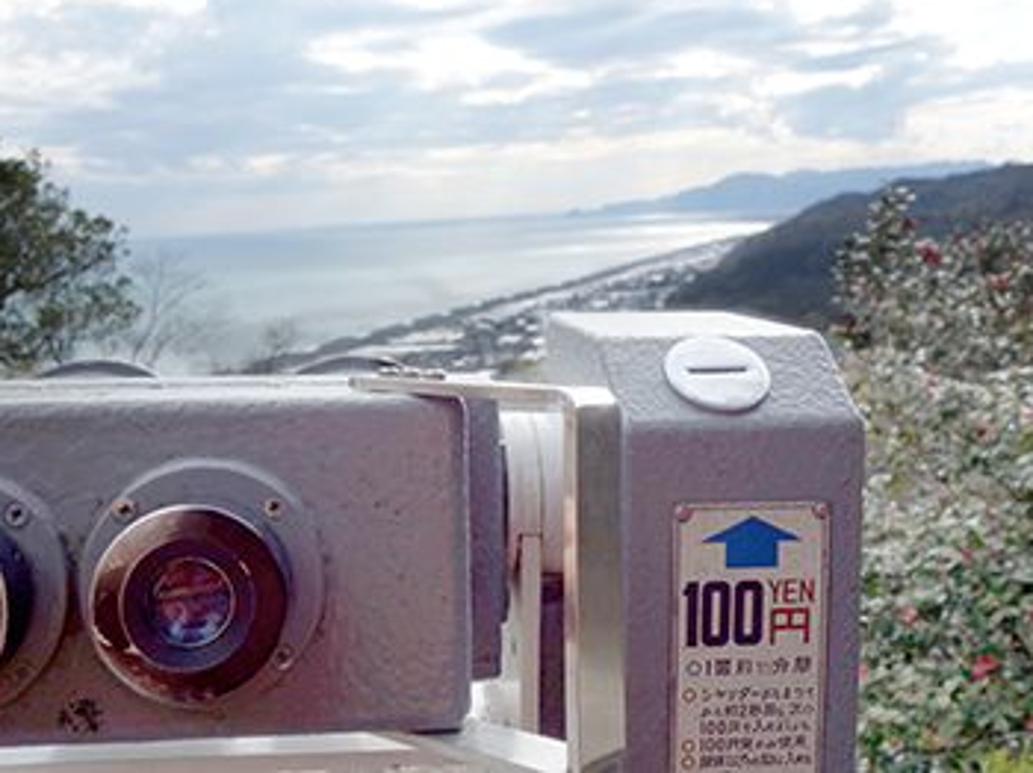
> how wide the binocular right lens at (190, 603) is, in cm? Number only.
4.9
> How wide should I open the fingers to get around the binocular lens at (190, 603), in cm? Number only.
2.1
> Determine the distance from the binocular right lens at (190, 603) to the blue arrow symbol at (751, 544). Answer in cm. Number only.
15.0
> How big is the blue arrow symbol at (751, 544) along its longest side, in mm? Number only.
25
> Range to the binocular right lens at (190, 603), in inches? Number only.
11.4
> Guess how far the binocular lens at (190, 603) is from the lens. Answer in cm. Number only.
29.0
